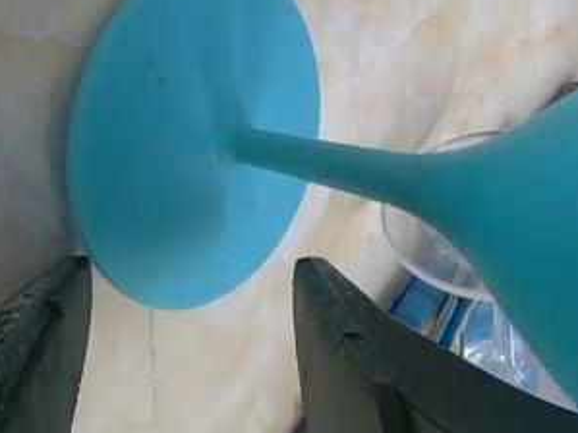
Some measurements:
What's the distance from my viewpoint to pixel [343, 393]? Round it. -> Somewhere near 10 cm.
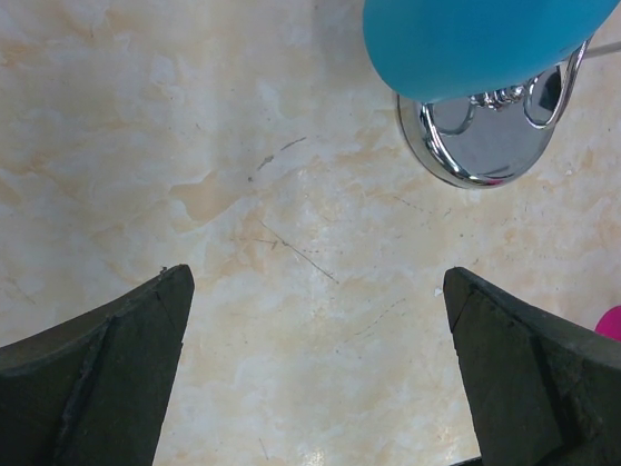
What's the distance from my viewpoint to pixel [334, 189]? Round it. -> Somewhere near 30 cm.
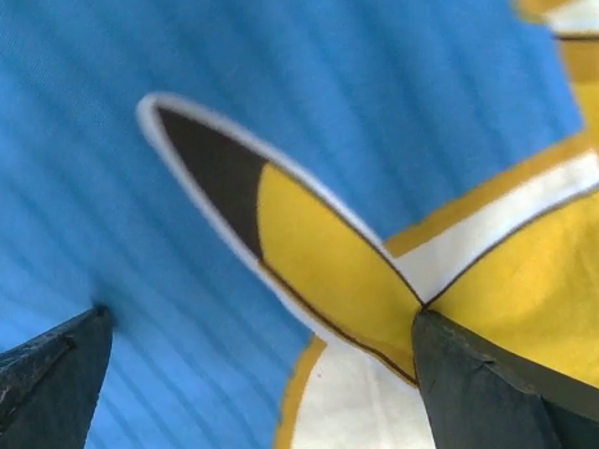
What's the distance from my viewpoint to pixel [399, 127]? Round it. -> Somewhere near 13 cm.
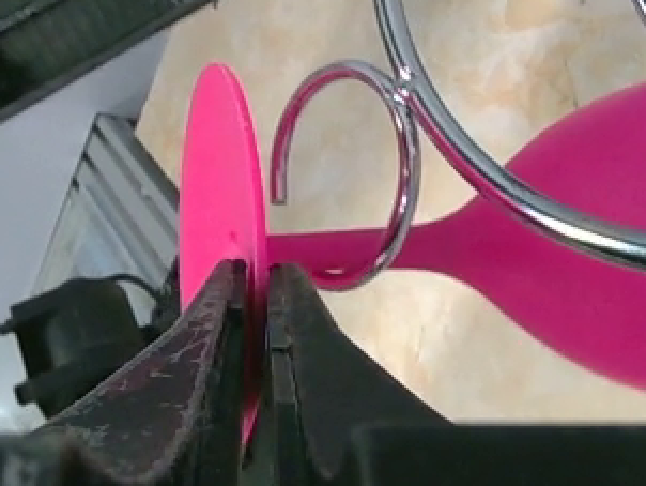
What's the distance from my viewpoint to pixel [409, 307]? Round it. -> Somewhere near 47 cm.
